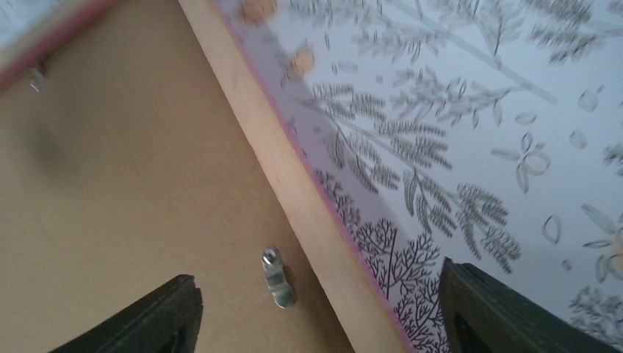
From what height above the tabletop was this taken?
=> ~124 millimeters
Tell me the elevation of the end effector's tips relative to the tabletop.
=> ~25 millimeters
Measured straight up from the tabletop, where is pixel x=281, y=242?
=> ~0 millimeters
